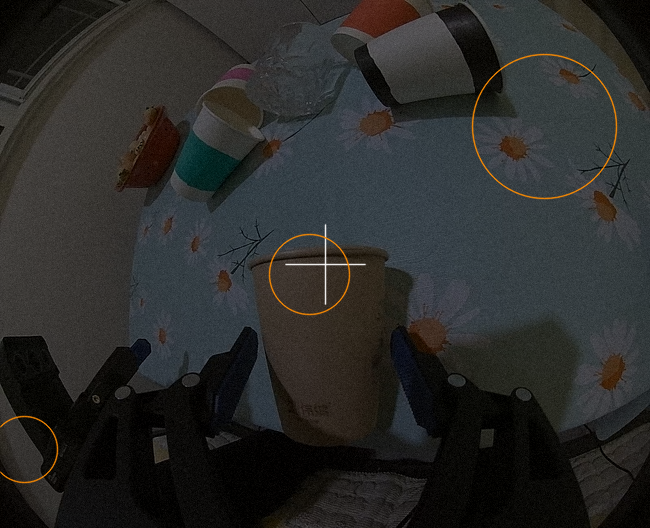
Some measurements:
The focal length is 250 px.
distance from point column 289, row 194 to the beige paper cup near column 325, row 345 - 0.14 m
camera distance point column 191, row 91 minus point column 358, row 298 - 0.69 m
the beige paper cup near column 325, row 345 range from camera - 0.09 m
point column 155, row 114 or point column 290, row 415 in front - point column 290, row 415
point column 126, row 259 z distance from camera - 0.56 m
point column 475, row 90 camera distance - 0.11 m
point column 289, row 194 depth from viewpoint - 0.19 m
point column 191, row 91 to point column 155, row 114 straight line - 0.73 m
